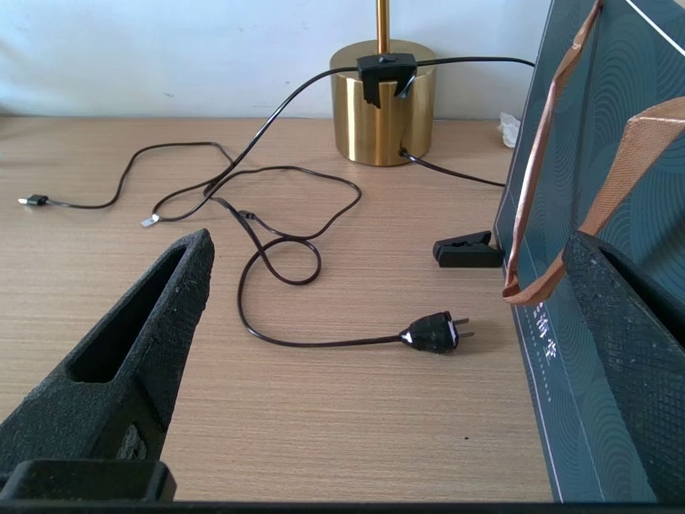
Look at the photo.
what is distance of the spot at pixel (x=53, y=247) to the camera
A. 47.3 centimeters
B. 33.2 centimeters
A
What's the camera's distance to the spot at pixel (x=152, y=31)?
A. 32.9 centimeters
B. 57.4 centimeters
B
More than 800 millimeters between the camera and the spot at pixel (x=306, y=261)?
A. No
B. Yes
A
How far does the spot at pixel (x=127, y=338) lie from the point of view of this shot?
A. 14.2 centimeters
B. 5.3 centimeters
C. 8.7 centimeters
C
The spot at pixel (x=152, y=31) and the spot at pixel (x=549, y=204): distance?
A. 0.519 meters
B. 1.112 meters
A
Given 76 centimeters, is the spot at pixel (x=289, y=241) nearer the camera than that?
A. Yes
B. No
A
